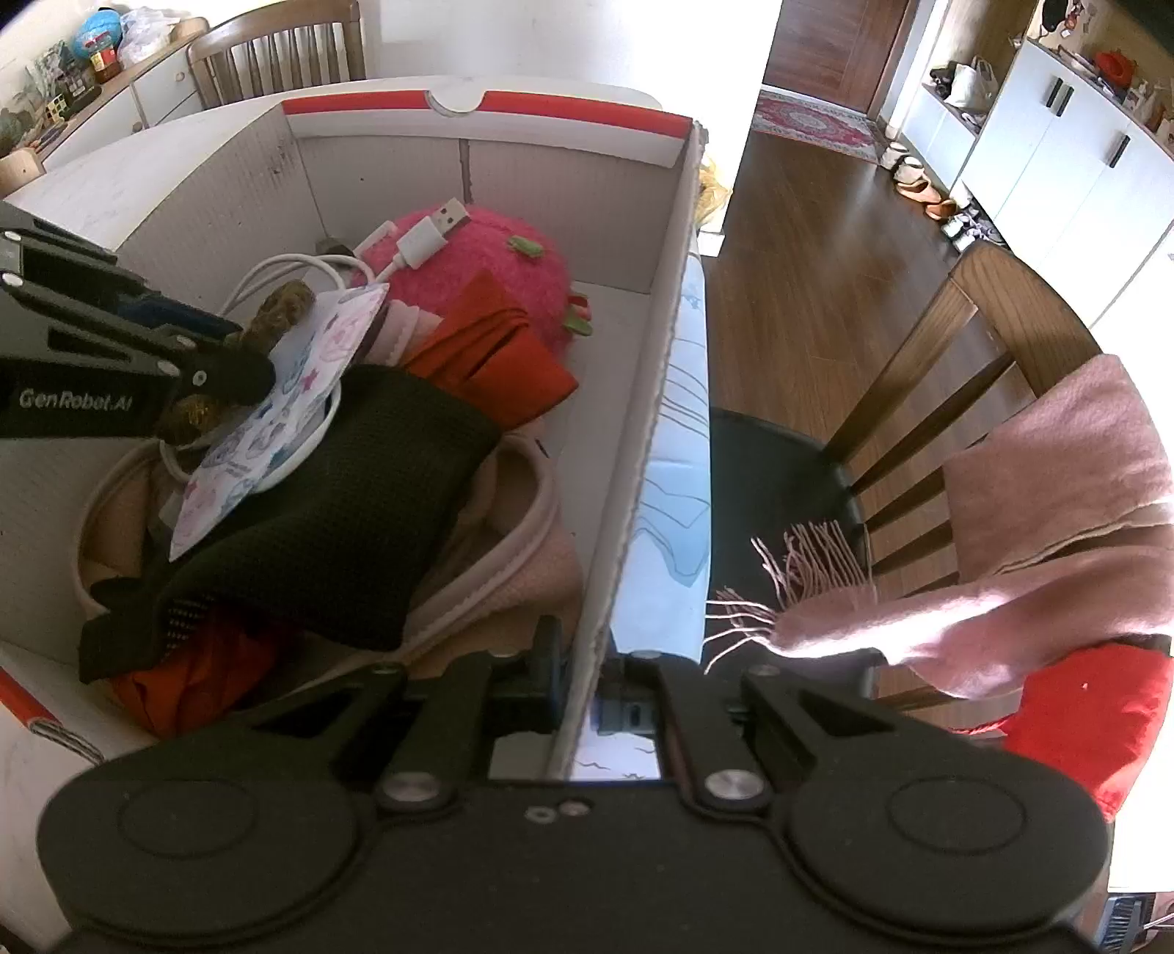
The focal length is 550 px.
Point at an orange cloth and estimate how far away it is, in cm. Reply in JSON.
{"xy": [483, 356], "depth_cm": 17.1}
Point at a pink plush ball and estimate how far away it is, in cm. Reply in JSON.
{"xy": [540, 282], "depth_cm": 19.6}
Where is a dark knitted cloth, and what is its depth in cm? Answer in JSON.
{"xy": [332, 551], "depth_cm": 13.3}
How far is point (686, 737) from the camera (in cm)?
6.6
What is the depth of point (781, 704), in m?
0.074
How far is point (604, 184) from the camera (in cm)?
23.2
